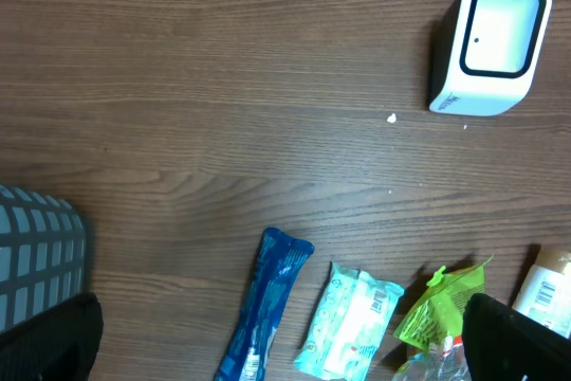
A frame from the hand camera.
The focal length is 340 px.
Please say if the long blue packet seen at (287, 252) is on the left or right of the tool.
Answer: right
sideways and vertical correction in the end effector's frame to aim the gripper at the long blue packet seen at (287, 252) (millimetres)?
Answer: right 10 millimetres / down 154 millimetres
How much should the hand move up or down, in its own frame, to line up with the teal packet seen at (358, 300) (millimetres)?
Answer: down 198 millimetres
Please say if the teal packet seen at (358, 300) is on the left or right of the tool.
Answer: right
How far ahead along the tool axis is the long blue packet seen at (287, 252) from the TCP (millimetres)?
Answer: 239 millimetres
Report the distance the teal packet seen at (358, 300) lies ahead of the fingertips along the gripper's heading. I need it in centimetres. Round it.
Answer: 21 centimetres
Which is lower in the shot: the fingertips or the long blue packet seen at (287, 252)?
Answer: the fingertips
